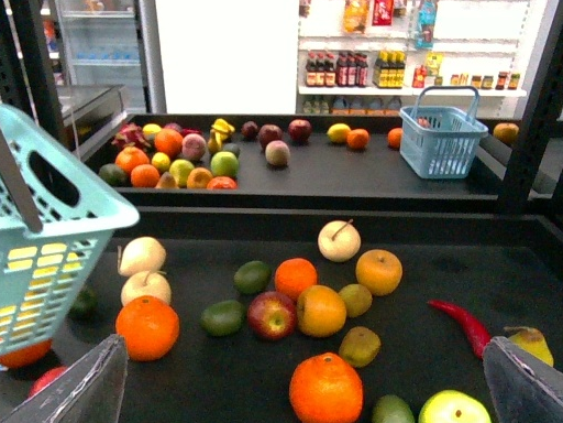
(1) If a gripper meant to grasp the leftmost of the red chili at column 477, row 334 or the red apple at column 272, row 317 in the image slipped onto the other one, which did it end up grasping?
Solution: the red chili
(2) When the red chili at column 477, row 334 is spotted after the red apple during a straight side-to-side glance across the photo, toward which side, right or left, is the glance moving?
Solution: right
